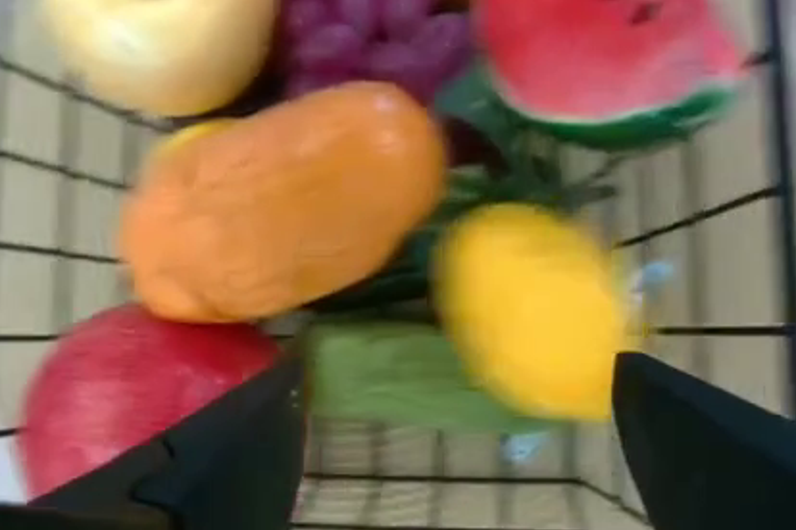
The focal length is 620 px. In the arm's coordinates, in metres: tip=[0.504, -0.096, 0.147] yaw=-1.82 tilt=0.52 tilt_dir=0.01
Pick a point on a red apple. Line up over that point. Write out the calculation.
Red apple: at (139, 402)
Spot straight below the gripper: (476, 378)
Offset right in the picture ≈ -0.089 m
Offset up in the picture ≈ -0.007 m
Picture right, in the arm's axes = (cos(yaw), sin(yaw)) = (cos(-1.82), sin(-1.82)) = (-0.247, -0.969)
Picture up, in the arm's axes = (-sin(yaw), cos(yaw)) = (0.969, -0.247)
Move = offset right · picture right + offset up · picture up = -0.089 · (-0.247, -0.969) + (-0.007) · (0.969, -0.247) = (0.015, 0.088) m
Goal = tip + move = (0.504, -0.096) + (0.015, 0.088) = (0.519, -0.008) m
Distance to move = √(0.015² + 0.088²) = 0.089 m
Lined up already (within 0.02 m)? 0.089 ≥ 0.02, so no
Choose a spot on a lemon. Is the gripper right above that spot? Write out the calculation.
Lemon: at (531, 308)
Spot straight below the gripper: (476, 378)
Offset right in the picture ≈ 0.016 m
Offset up in the picture ≈ 0.019 m
Picture right, in the arm's axes = (cos(yaw), sin(yaw)) = (cos(-1.82), sin(-1.82)) = (-0.247, -0.969)
Picture up, in the arm's axes = (-sin(yaw), cos(yaw)) = (0.969, -0.247)
Move = offset right · picture right + offset up · picture up = 0.016 · (-0.247, -0.969) + 0.019 · (0.969, -0.247) = (0.014, -0.020) m
Goal = tip + move = (0.504, -0.096) + (0.014, -0.020) = (0.518, -0.116) m
Distance to move = √(0.014² + (-0.020)²) = 0.024 m
Lined up (within 0.02 m)? 0.024 ≥ 0.02, so no
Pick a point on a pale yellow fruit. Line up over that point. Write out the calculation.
Pale yellow fruit: at (156, 10)
Spot straight below the gripper: (476, 378)
Offset right in the picture ≈ -0.088 m
Offset up in the picture ≈ 0.104 m
Picture right, in the arm's axes = (cos(yaw), sin(yaw)) = (cos(-1.82), sin(-1.82)) = (-0.247, -0.969)
Picture up, in the arm's axes = (-sin(yaw), cos(yaw)) = (0.969, -0.247)
Move = offset right · picture right + offset up · picture up = -0.088 · (-0.247, -0.969) + 0.104 · (0.969, -0.247) = (0.123, 0.060) m
Goal = tip + move = (0.504, -0.096) + (0.123, 0.060) = (0.627, -0.036) m
Distance to move = √(0.123² + 0.060²) = 0.137 m
Lined up already (within 0.02 m)? 0.137 ≥ 0.02, so no
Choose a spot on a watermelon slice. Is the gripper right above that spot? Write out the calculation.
Watermelon slice: at (598, 20)
Spot straight below the gripper: (476, 378)
Offset right in the picture ≈ 0.034 m
Offset up in the picture ≈ 0.090 m
Picture right, in the arm's axes = (cos(yaw), sin(yaw)) = (cos(-1.82), sin(-1.82)) = (-0.247, -0.969)
Picture up, in the arm's axes = (-sin(yaw), cos(yaw)) = (0.969, -0.247)
Move = offset right · picture right + offset up · picture up = 0.034 · (-0.247, -0.969) + 0.090 · (0.969, -0.247) = (0.079, -0.055) m
Goal = tip + move = (0.504, -0.096) + (0.079, -0.055) = (0.583, -0.151) m
Distance to move = √(0.079² + (-0.055)²) = 0.096 m
Lined up (within 0.02 m)? 0.096 ≥ 0.02, so no
